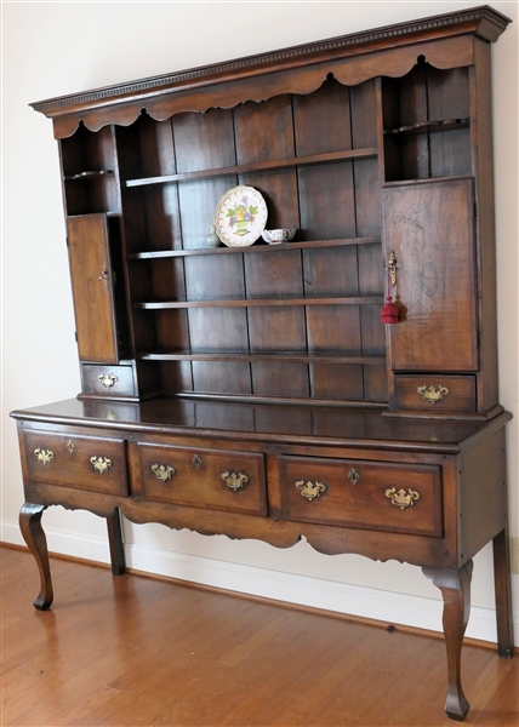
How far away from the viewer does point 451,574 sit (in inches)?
89.3

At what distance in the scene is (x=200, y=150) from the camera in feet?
10.0

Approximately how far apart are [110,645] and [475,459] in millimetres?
1494

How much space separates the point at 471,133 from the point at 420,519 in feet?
3.73

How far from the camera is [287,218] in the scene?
2908mm

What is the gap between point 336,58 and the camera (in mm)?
2516

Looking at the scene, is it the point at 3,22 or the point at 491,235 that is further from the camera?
the point at 3,22

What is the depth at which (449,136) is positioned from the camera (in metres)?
2.54

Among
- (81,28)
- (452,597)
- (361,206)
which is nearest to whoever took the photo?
(452,597)

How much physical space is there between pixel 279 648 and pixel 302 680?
0.23 m

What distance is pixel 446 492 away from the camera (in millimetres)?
2232

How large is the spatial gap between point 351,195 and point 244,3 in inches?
33.3

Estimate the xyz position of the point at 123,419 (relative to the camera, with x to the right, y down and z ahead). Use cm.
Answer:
(-49, 20, 288)

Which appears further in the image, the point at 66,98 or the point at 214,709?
the point at 66,98

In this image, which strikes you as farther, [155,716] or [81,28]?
[81,28]

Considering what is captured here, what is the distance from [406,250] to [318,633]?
1.41 m

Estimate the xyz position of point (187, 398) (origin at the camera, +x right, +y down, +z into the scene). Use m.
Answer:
(-0.29, 0.14, 3.21)

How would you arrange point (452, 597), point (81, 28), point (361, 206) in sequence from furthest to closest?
point (81, 28)
point (361, 206)
point (452, 597)

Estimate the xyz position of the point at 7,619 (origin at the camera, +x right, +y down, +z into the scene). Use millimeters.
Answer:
(-998, 1017, 3195)

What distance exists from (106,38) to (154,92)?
2.14 feet

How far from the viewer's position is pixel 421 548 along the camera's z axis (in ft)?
7.55

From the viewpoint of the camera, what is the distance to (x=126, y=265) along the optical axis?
10.3ft

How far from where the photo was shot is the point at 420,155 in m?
2.60
